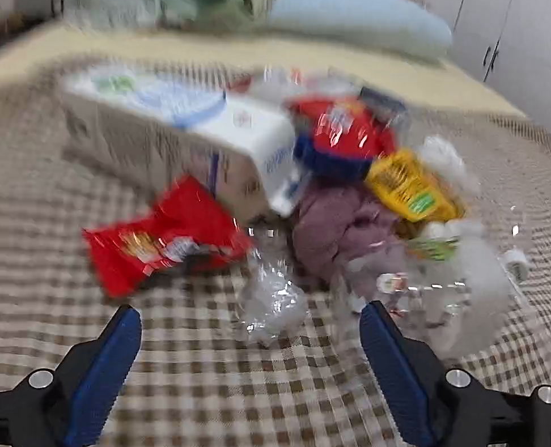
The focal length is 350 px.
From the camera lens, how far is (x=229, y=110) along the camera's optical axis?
0.248 meters

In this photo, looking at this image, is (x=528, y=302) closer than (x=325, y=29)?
Yes

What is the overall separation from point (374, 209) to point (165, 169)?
15.4 centimetres

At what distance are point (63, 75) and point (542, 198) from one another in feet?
2.577

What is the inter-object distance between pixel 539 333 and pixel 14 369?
1.245 ft

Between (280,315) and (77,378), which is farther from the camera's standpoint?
(280,315)

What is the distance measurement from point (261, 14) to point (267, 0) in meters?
0.047

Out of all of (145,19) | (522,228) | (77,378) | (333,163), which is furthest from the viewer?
(145,19)

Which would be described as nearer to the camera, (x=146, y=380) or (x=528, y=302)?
(x=146, y=380)

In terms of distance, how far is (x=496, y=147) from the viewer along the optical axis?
628 millimetres

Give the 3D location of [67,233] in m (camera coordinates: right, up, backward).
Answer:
(-0.147, -0.007, -0.216)

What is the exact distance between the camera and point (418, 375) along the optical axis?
0.075 meters

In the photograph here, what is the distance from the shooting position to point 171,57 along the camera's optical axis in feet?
2.052

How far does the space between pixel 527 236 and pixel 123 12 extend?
39.65 inches

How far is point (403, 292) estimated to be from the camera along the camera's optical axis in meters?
0.164

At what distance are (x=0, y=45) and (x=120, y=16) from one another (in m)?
0.885

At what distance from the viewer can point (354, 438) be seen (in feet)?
0.491

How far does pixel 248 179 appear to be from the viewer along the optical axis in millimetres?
228

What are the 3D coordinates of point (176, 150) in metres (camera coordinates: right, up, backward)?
(-0.070, 0.052, -0.238)

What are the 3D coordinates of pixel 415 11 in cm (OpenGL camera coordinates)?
(56.8, 82.5, -111.3)

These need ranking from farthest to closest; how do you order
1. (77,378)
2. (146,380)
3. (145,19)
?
(145,19) → (146,380) → (77,378)

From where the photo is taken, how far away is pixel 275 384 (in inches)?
6.66

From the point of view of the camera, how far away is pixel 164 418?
143 mm
